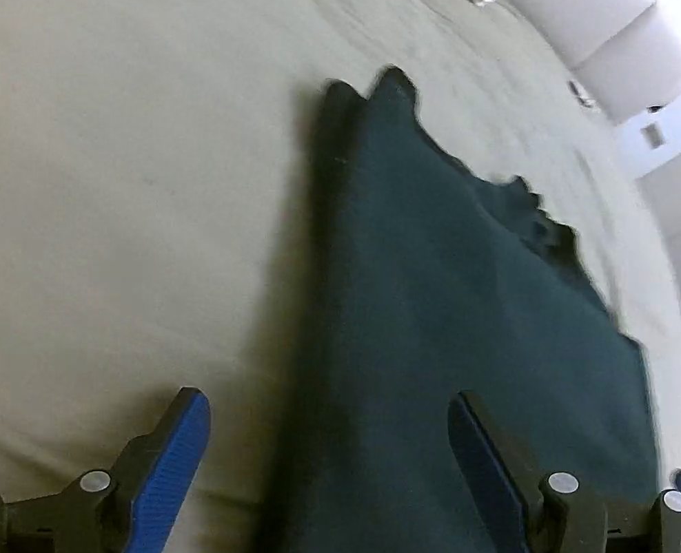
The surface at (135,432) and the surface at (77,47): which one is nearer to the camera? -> the surface at (135,432)
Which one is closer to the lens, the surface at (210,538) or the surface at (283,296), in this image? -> the surface at (210,538)
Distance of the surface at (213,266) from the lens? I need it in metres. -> approximately 0.163 meters
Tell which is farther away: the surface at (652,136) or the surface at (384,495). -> the surface at (652,136)
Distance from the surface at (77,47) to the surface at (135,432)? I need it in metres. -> approximately 0.176 meters
